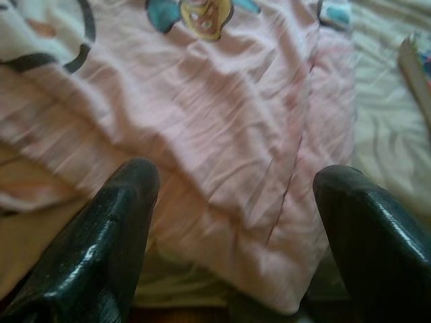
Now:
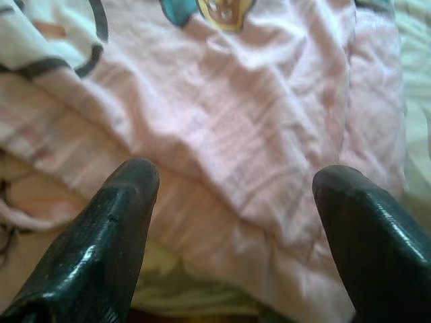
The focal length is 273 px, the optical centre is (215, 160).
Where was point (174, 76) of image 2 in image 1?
[156, 76]
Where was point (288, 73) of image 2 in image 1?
[257, 78]
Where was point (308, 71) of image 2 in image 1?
[275, 78]
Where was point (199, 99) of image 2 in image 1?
[177, 98]
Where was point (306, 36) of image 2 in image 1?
[275, 48]
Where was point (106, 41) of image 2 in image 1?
[93, 41]
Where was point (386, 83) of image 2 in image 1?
[341, 92]
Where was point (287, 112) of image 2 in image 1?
[254, 112]
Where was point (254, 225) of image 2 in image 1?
[221, 210]
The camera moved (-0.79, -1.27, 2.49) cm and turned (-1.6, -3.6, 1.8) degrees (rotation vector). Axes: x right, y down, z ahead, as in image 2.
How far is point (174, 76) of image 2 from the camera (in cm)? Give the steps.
In image 1: (156, 76)
Lens distortion: small
Without the rotation = (156, 76) rotated by (1.6, 3.6, -1.8) degrees = (171, 70)
Shift in y = 70 − 76 = -6 px, too small to triangulate
Estimated depth ≈ 23.5 cm
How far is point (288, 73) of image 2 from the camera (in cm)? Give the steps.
In image 1: (257, 78)
Lens distortion: small
Without the rotation = (257, 78) rotated by (1.6, 3.6, -1.8) degrees = (272, 67)
Shift in x = 272 − 288 = -16 px
Pixels from centre = 272 − 215 = 57 px
Depth = (focal length × move right − pixels from centre × move ahead) / shift = (273 × (-0.79) − 57 × 2.49) / (-16) = (-215.67 − 141.93) / (-16) = -357.6 / (-16) = 22.4 cm
